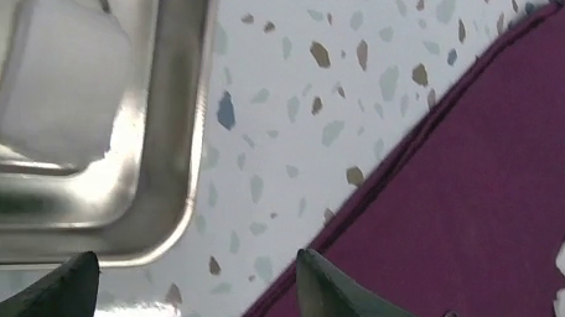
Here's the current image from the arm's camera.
Report fingertip-to-steel tray near (193, 62) range.
A) 10.6 centimetres
B) 50.0 centimetres
C) 108.6 centimetres
D) 23.0 centimetres
Answer: A) 10.6 centimetres
